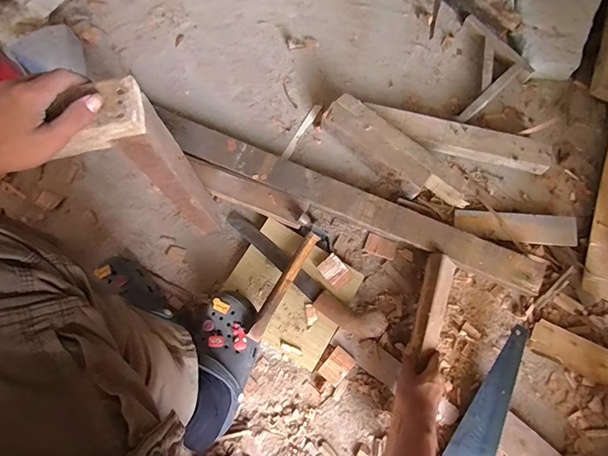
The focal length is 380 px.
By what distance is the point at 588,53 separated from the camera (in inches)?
33.84

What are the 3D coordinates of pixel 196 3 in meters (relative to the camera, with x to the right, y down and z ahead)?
(-0.255, -0.533, 0.912)

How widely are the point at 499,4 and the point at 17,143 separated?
94.9cm

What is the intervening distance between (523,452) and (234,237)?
25.45 inches

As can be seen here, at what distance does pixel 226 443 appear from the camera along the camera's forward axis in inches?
26.28

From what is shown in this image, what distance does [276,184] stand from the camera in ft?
2.47

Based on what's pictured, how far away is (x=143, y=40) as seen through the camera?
2.875ft

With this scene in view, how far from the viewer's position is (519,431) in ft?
2.11

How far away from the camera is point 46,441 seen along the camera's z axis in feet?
0.86

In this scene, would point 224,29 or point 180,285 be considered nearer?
point 180,285

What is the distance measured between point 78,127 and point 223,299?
37.5cm

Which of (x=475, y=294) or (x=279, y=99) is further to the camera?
(x=279, y=99)

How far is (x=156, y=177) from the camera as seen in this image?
507 millimetres

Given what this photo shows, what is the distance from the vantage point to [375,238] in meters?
0.76

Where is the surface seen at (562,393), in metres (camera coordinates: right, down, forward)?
(0.486, 0.311, 0.697)

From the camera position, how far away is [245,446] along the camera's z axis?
66.9 centimetres

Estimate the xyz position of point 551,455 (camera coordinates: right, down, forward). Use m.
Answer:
(0.425, 0.389, 0.634)

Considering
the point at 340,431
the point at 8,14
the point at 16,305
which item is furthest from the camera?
the point at 8,14

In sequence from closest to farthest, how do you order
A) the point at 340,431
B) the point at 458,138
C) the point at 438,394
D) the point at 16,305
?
the point at 16,305
the point at 438,394
the point at 340,431
the point at 458,138

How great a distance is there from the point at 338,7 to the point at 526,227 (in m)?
0.66

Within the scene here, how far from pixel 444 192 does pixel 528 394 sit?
16.21 inches

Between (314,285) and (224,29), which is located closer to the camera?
(314,285)

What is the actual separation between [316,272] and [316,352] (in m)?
0.15
